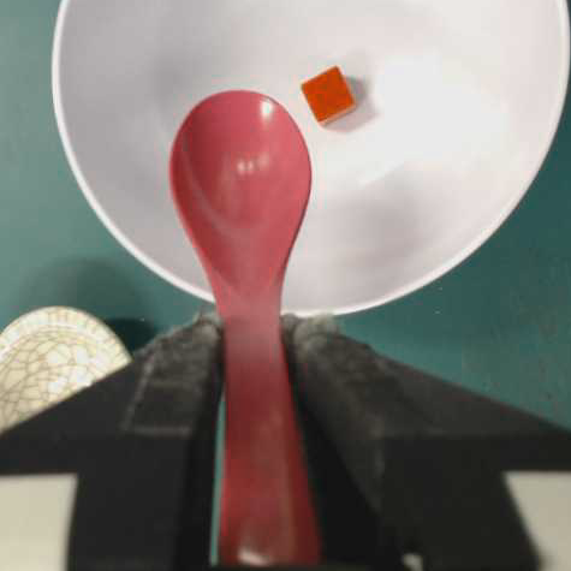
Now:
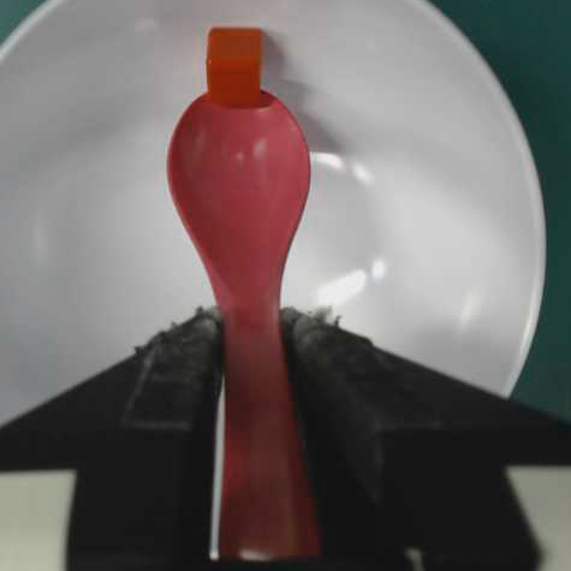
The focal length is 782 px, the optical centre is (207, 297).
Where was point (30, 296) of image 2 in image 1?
[127, 114]
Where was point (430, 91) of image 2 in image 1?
out of view
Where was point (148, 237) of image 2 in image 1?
[228, 79]
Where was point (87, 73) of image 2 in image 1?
out of view
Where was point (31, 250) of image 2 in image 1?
[129, 77]
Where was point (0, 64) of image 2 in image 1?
out of view
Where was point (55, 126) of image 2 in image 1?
out of view
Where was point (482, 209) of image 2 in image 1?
[522, 21]
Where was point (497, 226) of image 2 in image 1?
[533, 32]
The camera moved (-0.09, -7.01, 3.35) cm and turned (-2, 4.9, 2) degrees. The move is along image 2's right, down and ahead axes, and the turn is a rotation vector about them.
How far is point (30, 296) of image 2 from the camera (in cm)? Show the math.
Match in image 1: (127, 114)
Lens distortion: small
Without the rotation = (127, 114) rotated by (2, -4.9, -2) degrees = (51, 87)
Parallax in y = 87 - 296 = -209 px
Pixels from centre = 87 - 297 = -210 px
Depth = (focal length * move down - pixels from centre * move ahead) / parallax = (782 * (-7.01) - (-210) * 3.35) / (-209) = (-5481.82 - (-703.5)) / (-209) = -4778.32 / (-209) = 22.9 cm
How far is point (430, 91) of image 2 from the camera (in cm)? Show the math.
Match in image 1: out of view, so can't triangulate
Depth by eye ≈ 20.3 cm
